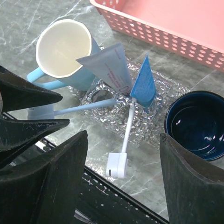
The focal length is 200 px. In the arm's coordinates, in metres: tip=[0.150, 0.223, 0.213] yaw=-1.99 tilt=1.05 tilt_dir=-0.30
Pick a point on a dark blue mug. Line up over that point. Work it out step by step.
Dark blue mug: pixel (202, 123)
Spot straight below the gripper: (152, 140)
Gap right in the image ≈ 0.082 m
Gap up in the image ≈ 0.028 m
Image right, in the arm's axes = (cos(yaw), sin(yaw)) = (cos(-1.99), sin(-1.99)) = (-0.407, -0.913)
Image up, in the arm's axes = (-sin(yaw), cos(yaw)) = (0.913, -0.407)
Move = gap right × image right + gap up × image up = 0.082 × (-0.407, -0.913) + 0.028 × (0.913, -0.407) = (-0.008, -0.086) m
Goal = tip + move = (0.150, 0.223) + (-0.008, -0.086) = (0.142, 0.137) m
Distance to move = √((-0.008)² + (-0.086)²) = 0.086 m
Lined up before the move (within 0.02 m)? 0.086 ≥ 0.02, so no
